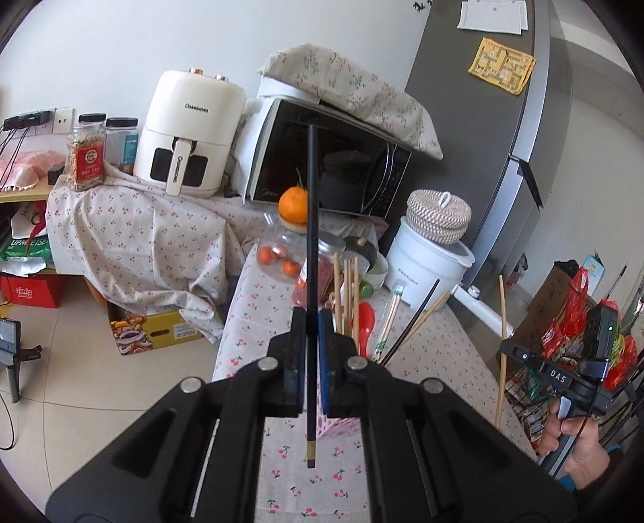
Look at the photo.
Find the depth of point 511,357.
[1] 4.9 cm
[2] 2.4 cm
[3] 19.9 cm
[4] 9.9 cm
3
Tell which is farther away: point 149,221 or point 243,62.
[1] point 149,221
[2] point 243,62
2
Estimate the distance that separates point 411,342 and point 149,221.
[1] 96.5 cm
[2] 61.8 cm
2
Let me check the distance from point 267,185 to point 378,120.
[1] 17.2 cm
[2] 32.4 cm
2
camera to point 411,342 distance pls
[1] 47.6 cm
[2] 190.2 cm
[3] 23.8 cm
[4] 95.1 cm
1
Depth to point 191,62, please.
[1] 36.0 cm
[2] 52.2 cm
2
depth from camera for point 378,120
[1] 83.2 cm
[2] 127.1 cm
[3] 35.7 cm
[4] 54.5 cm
4
